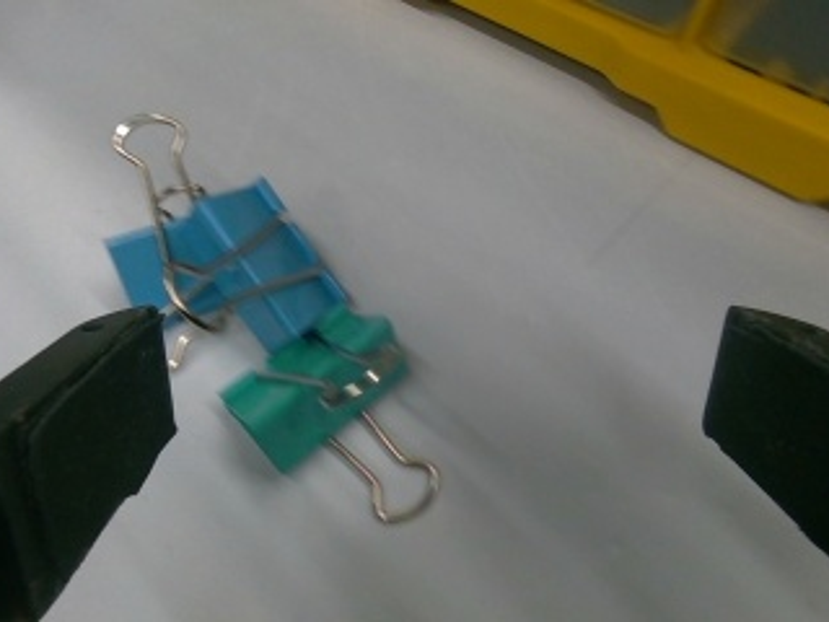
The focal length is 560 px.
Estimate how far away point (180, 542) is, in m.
0.13
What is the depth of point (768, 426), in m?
0.08
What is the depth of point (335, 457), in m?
0.14
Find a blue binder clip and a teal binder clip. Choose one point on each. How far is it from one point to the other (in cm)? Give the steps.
Blue binder clip: pixel (221, 260), depth ≈ 14.9 cm
Teal binder clip: pixel (335, 369), depth ≈ 14.4 cm
Offset across the image ≈ 4.2 cm
Depth offset = 14.9 − 14.4 = 0.5 cm
Distance = √(offset across the image² + depth offset²) = √(4.2² + 0.5²) = 4.2 cm
